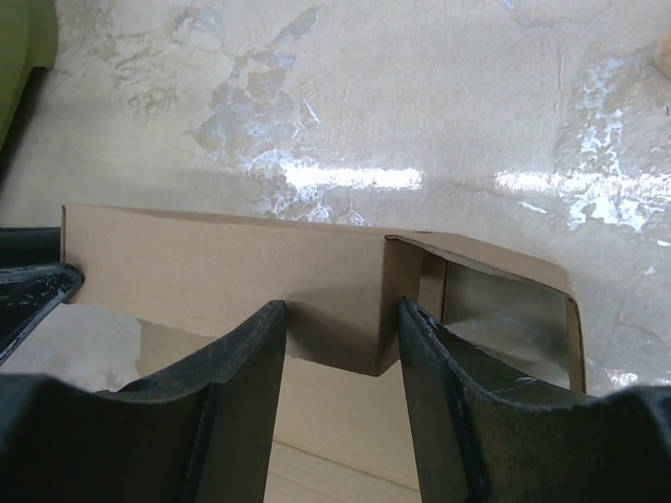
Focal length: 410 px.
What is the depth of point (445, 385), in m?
0.081
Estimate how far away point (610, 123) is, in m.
0.178
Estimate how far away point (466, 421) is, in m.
0.068
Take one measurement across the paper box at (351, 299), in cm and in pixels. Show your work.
True size: about 23.1 cm
Edges: (86, 277), (579, 318)
Apparent size = sqrt((579 - 86)^2 + (318 - 277)^2) = 495 px
